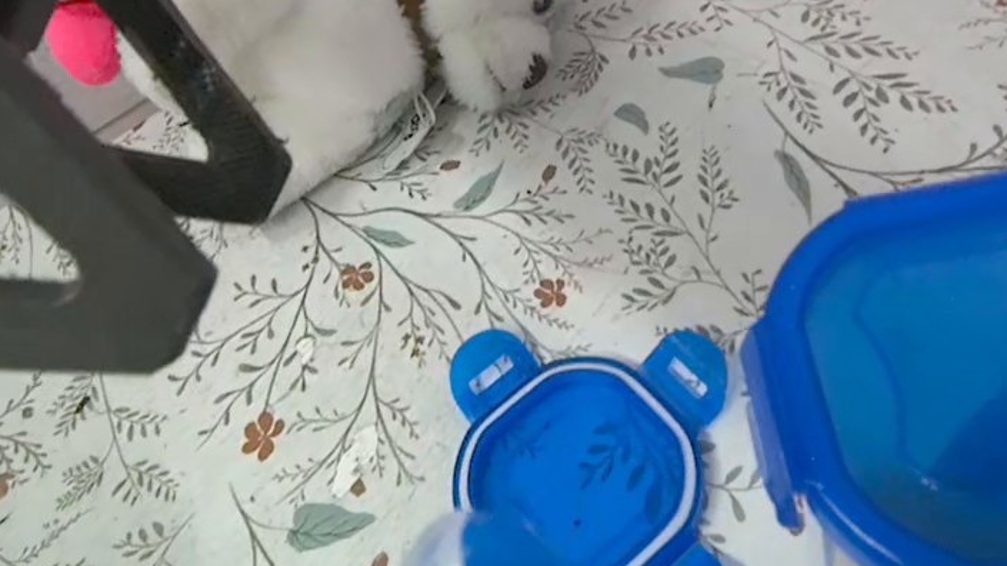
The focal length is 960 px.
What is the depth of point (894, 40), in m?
0.442
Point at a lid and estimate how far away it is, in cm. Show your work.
Pixel: (579, 453)
Edge pixels: (455, 486), (703, 488)
Size in pixels = √((703 - 455)² + (488 - 486)²) = 248 px
Physical size ≈ 8.6 cm
Depth = focal length · physical size / size in pixels = 960 · 8.6 / 248 = 33.3 cm
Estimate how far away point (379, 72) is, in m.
0.447
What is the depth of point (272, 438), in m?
0.381
